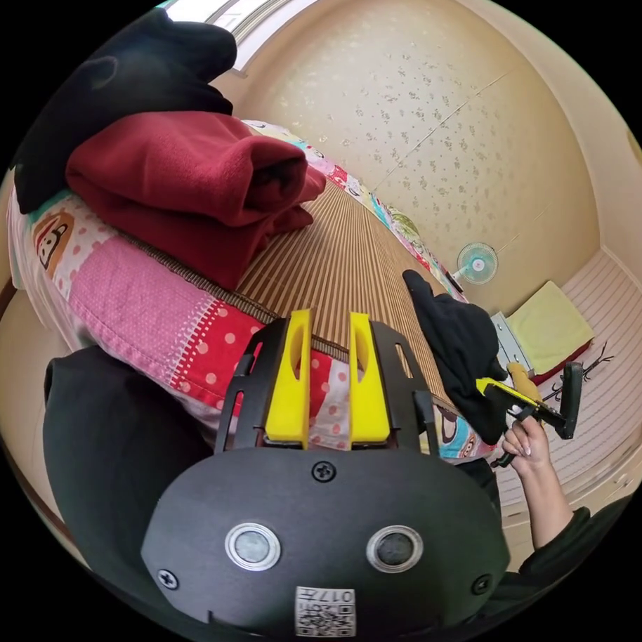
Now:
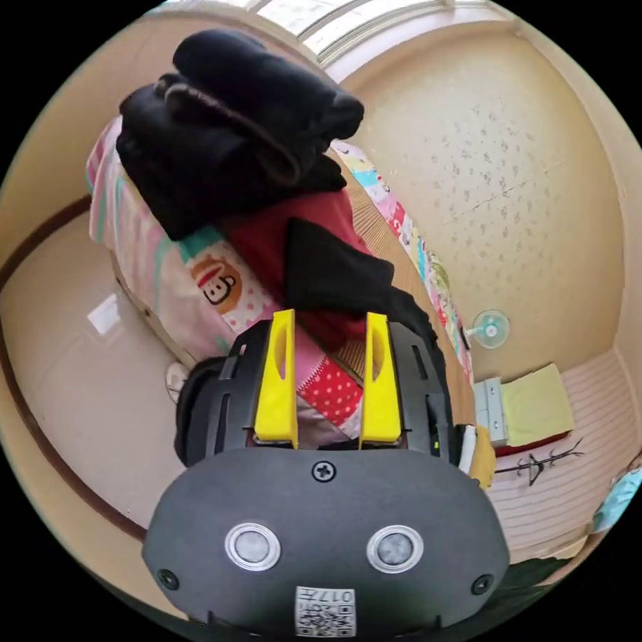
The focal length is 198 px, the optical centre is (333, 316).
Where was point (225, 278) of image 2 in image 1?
[58, 229]
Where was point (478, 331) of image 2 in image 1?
[465, 271]
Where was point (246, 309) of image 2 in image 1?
[71, 256]
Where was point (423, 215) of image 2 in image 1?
[366, 170]
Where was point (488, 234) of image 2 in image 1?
[440, 168]
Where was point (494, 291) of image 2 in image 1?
[467, 225]
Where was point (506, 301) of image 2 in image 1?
[482, 232]
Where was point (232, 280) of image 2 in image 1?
[64, 227]
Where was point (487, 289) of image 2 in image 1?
[458, 225]
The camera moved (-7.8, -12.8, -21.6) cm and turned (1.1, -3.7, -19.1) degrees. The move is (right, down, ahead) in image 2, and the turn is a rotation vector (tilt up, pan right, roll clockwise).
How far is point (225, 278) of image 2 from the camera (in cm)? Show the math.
In image 1: (58, 229)
Lens distortion: too large to triangulate
Estimated depth ≈ 29.5 cm
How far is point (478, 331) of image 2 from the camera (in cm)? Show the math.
In image 1: (465, 271)
Lens distortion: too large to triangulate
Estimated depth ≈ 203.9 cm
